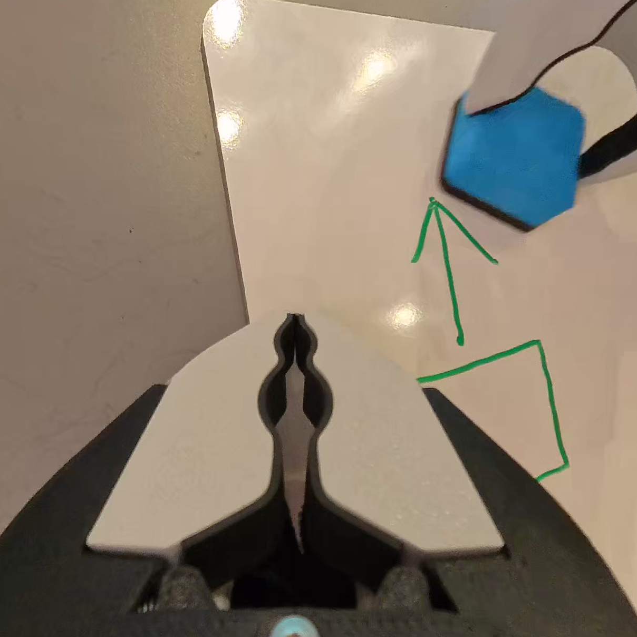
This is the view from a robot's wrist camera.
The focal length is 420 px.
Would you say pixel column 105, row 241 or pixel column 241, row 2 is farther from the camera?
Options: pixel column 105, row 241 | pixel column 241, row 2

pixel column 241, row 2

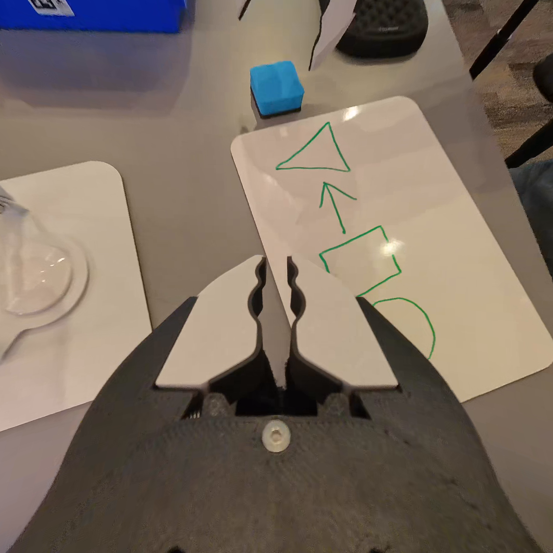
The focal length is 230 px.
Would you say pixel column 115, row 117 or pixel column 13, row 482 is farther from the camera?
Options: pixel column 115, row 117 | pixel column 13, row 482

pixel column 115, row 117

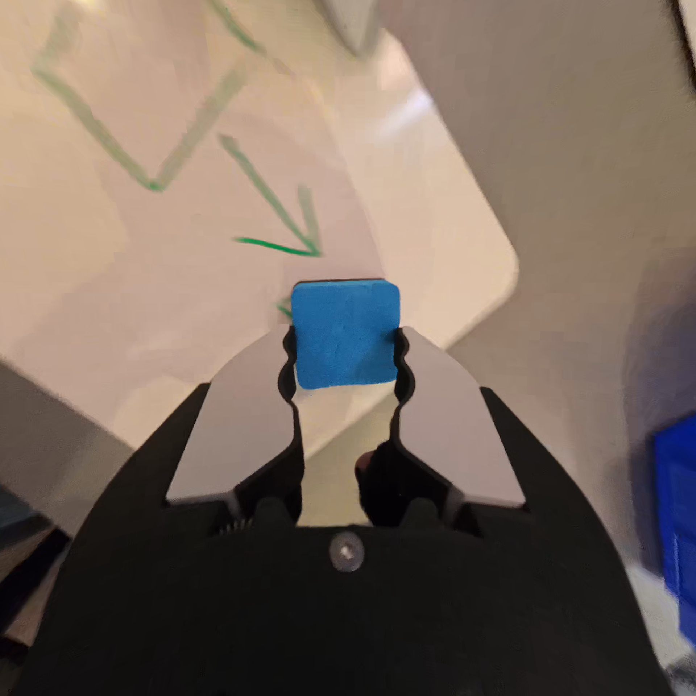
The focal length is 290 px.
Would you say pixel column 153, row 400 or pixel column 53, row 245 is farther from the camera?
Options: pixel column 53, row 245 | pixel column 153, row 400

pixel column 153, row 400

